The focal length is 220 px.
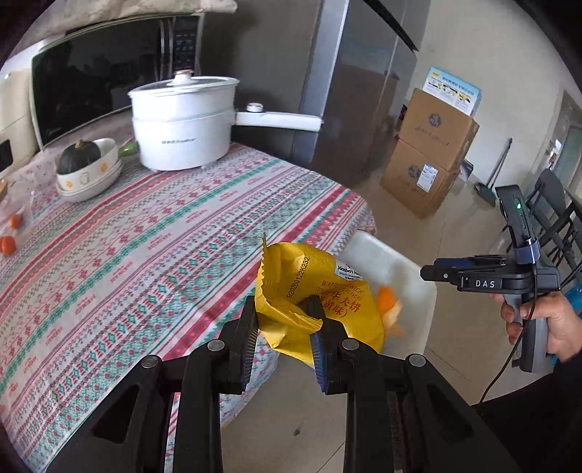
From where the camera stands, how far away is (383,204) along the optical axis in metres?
1.014

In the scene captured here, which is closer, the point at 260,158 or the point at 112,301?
the point at 112,301

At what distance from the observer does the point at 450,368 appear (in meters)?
0.486

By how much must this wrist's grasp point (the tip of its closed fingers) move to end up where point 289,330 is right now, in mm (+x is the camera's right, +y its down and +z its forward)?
(3, 5, -31)

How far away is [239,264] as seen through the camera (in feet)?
0.894

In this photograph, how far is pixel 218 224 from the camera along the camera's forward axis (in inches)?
12.40

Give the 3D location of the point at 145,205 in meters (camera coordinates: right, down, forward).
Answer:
(-0.237, -0.069, 0.322)

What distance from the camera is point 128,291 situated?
0.218 metres

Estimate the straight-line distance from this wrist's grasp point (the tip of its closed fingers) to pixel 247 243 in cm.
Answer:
17.9

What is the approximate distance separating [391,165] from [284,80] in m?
0.790

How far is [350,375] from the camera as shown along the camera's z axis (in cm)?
6.5

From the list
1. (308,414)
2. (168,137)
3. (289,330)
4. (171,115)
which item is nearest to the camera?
(289,330)

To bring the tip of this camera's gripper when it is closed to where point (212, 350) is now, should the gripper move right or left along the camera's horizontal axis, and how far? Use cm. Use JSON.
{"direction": "left", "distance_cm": 2.6}

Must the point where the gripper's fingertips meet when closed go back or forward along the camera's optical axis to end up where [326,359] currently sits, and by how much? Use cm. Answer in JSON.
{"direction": "back", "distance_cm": 6.0}

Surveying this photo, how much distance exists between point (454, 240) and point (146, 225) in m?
1.339

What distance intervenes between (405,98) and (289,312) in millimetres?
1307

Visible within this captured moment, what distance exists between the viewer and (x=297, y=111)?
52.2 centimetres

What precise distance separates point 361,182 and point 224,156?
82.8 cm

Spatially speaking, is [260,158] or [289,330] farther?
[260,158]

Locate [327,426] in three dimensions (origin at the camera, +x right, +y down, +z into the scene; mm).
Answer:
(98, 409, 375)

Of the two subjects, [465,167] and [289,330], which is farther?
[465,167]

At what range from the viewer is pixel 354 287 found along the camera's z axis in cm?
12.5

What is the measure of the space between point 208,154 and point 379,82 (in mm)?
682

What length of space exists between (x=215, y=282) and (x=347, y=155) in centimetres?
70.7

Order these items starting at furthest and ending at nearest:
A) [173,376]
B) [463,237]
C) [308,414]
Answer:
[463,237] > [308,414] > [173,376]

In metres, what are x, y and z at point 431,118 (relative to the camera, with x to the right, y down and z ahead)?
(0.683, -0.588, 0.744)

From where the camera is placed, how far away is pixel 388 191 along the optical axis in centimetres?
112.1
